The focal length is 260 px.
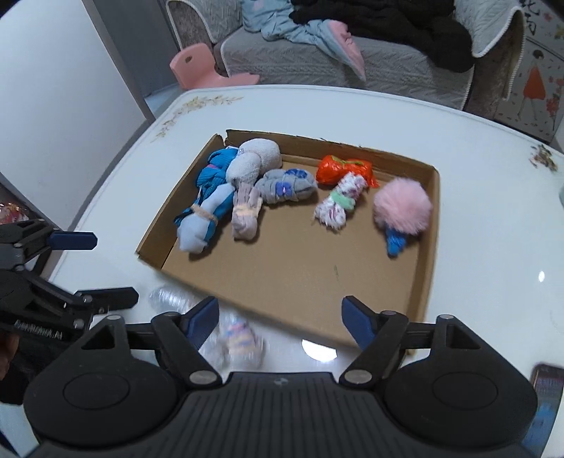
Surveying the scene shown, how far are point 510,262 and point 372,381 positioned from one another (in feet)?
1.042

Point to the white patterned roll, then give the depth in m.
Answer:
(340, 203), 0.276 m

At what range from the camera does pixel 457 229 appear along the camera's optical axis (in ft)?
0.893

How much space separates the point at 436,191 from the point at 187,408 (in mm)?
294

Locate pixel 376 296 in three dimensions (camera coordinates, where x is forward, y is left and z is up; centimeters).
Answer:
(24.8, -9.0, -4.8)

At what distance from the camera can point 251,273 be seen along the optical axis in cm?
27.7

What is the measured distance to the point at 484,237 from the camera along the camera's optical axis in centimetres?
26.1

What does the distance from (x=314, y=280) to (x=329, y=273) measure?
0.056 feet

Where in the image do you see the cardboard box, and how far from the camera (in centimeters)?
(432,226), 23.5 centimeters

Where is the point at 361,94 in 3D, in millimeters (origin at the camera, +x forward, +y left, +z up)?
(432, -144, 300)

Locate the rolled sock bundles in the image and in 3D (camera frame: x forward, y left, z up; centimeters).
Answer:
(243,190), at (28.5, 4.9, 6.5)

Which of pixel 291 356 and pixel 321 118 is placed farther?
pixel 321 118

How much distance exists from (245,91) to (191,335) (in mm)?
535

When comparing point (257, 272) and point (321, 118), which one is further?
point (321, 118)

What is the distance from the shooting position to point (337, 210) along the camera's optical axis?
0.905ft

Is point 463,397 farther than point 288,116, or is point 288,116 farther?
point 288,116

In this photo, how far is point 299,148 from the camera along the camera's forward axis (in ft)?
1.076

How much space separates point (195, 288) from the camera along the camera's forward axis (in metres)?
0.268

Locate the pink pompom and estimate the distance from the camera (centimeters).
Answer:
[402,206], 24.4 centimeters

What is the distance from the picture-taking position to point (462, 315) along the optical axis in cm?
22.3

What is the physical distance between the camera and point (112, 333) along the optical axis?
73mm
